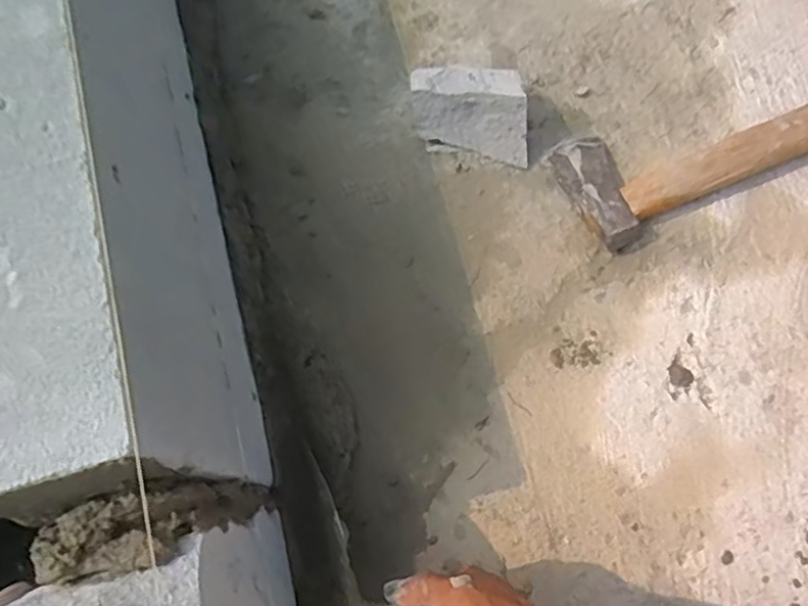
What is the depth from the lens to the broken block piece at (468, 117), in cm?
58.9
